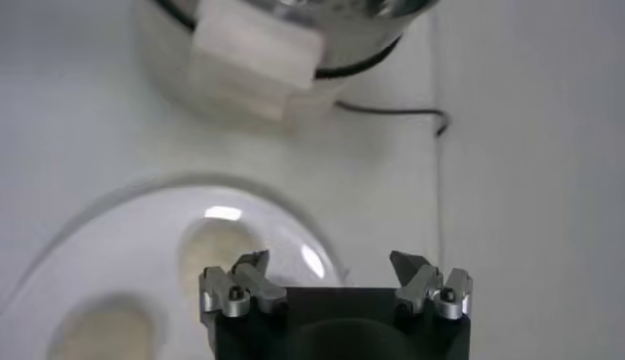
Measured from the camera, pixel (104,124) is 33.2 centimeters away.
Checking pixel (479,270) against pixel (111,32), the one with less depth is pixel (111,32).
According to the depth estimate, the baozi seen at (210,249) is 33.5 centimeters from the camera.
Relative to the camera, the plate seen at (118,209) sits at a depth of 30.9 centimeters.
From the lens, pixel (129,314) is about 30.0 centimeters away.
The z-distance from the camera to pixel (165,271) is 31.7 centimeters.
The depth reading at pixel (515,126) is 51.1 centimeters.
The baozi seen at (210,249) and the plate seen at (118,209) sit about 9.6 centimeters from each other.
